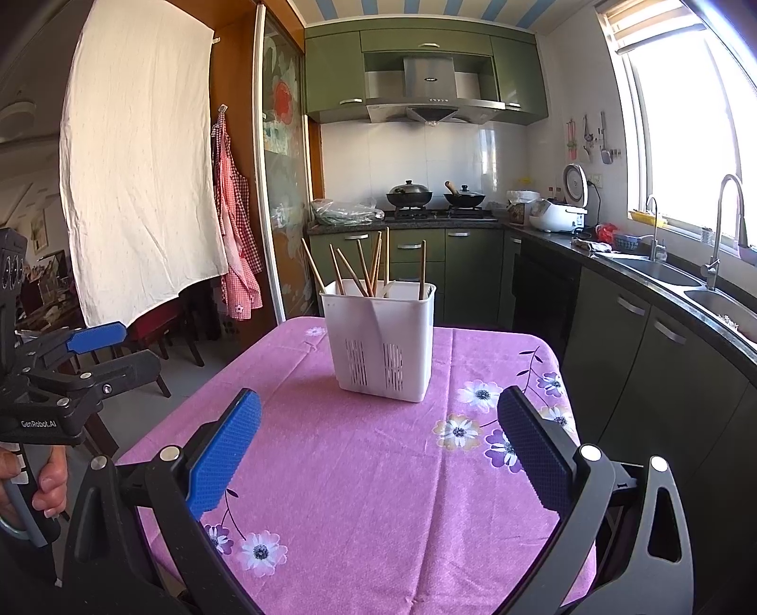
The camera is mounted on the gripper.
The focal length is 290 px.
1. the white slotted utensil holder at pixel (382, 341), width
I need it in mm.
approximately 138mm
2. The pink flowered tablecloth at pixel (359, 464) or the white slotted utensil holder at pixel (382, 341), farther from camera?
the white slotted utensil holder
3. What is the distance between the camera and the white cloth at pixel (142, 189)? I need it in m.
approximately 0.738m
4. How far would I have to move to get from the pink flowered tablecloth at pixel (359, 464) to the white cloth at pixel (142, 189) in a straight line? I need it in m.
approximately 1.131m
